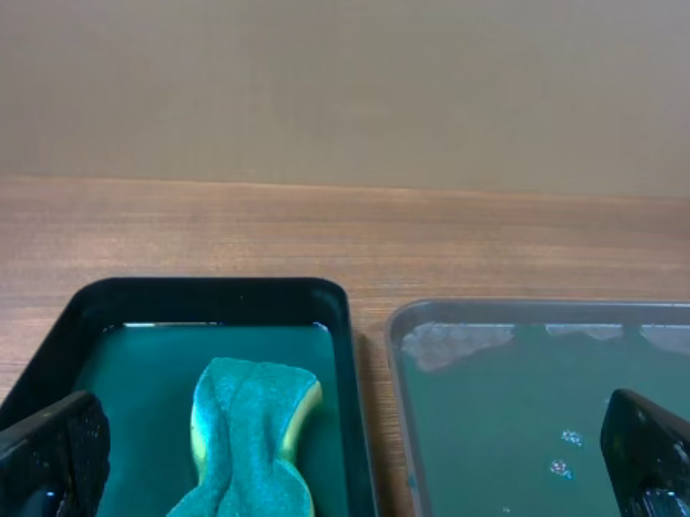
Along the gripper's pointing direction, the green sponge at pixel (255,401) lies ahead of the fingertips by 13.6 centimetres.
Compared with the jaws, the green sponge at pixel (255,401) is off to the left.
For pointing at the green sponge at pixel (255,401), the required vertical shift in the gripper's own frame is down.
